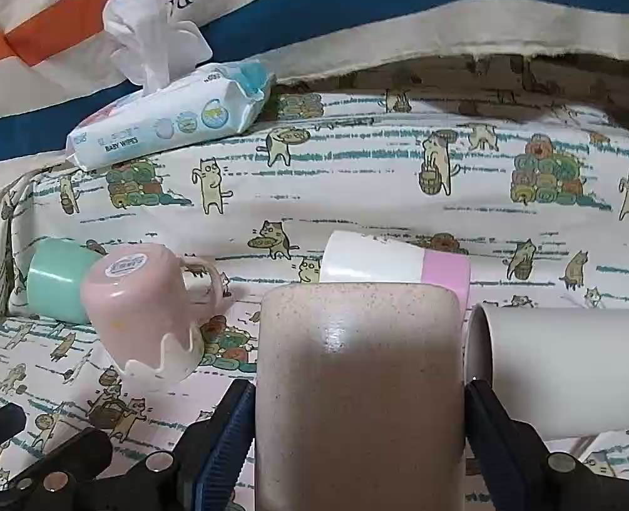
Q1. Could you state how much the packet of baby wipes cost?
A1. The price of the packet of baby wipes cannot be determined from the photo.

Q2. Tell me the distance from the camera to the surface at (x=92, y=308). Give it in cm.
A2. 24.1 centimeters

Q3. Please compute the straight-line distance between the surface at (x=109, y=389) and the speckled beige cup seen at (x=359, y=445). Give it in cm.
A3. 27.1 centimeters

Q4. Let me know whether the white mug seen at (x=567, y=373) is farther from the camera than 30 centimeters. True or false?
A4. false

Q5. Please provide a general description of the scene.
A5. Several cups and mugs in assorted colours rest on a white cloth printed with cartoon cats, with a speckled beige one positioned between the black fingers of a gripper in the foreground. A packet of baby wipes lies towards the back on the left. Behind it is a fabric with orange, white and blue stripes.

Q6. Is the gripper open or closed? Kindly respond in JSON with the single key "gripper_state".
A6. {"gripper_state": "open"}

